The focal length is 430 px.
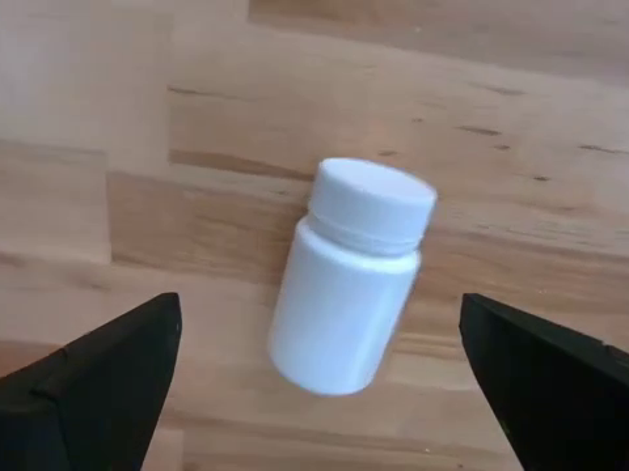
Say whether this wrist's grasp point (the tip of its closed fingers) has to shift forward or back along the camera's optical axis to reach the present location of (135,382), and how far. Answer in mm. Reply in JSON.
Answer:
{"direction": "back", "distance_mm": 32}

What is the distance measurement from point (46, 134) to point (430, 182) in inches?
5.25

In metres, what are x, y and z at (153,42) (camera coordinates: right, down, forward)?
(-0.050, -0.060, 0.128)

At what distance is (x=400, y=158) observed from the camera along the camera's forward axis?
0.149 meters

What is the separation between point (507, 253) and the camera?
168 mm

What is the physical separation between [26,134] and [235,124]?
0.071 meters

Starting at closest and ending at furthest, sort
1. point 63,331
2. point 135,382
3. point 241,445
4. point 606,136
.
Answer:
point 135,382
point 606,136
point 63,331
point 241,445

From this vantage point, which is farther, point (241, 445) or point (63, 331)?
point (241, 445)

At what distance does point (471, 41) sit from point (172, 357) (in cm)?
12.6

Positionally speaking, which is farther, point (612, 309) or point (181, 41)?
point (612, 309)

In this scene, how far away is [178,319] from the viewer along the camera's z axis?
10.3cm

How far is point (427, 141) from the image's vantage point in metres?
0.147

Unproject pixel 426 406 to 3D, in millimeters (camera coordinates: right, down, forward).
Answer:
(52, 79, 200)

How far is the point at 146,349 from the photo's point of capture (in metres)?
0.082

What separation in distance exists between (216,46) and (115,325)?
0.091 metres

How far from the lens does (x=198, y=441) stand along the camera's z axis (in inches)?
8.02

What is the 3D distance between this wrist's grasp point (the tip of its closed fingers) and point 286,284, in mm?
33

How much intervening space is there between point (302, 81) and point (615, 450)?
118 mm

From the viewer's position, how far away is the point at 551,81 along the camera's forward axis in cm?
14.1

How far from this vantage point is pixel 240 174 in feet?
0.485

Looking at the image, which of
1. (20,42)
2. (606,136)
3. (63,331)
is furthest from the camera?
(63,331)

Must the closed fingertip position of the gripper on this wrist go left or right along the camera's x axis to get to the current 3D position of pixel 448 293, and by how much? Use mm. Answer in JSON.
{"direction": "right", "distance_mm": 50}

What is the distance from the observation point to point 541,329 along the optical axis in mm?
87

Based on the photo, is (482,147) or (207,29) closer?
(207,29)

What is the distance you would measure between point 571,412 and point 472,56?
0.348 ft

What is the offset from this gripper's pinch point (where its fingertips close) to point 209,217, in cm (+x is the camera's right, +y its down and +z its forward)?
(-4.2, -2.5, 4.4)

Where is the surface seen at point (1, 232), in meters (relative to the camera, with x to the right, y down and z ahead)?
(-0.118, -0.001, 0.151)
